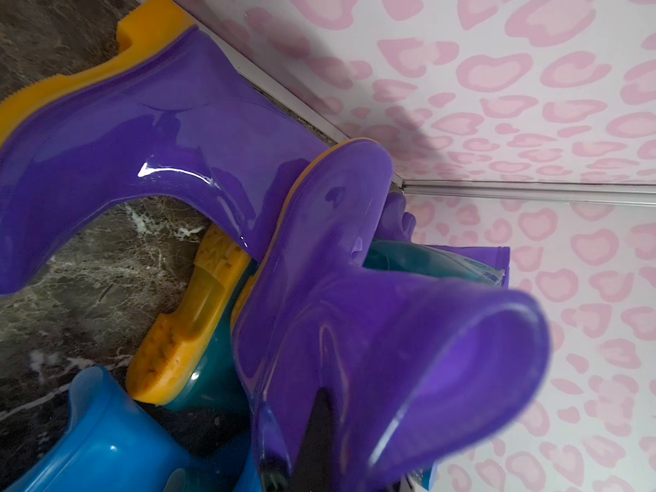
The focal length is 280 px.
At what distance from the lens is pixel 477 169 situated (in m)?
0.590

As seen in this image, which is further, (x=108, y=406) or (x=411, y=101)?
(x=411, y=101)

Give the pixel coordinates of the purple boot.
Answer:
[130,140]

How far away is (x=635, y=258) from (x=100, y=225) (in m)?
0.840

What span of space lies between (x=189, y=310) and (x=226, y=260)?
61 mm

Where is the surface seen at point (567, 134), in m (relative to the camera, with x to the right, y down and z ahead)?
(0.349, -0.152, 0.388)

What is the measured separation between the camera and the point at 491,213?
2.181 ft

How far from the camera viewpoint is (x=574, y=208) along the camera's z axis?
22.54 inches

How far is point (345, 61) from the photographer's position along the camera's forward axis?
325 mm

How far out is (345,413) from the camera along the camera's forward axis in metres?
0.078

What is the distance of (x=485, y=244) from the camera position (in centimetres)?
67.0

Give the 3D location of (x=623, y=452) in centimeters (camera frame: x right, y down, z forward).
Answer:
(56.8, 37.1, 50.9)

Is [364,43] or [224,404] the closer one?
[364,43]

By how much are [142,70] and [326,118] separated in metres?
0.327

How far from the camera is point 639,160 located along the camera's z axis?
1.387 feet

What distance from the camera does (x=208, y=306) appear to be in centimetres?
26.6

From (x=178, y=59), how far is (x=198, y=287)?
7.34 inches

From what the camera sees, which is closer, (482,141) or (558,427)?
(482,141)
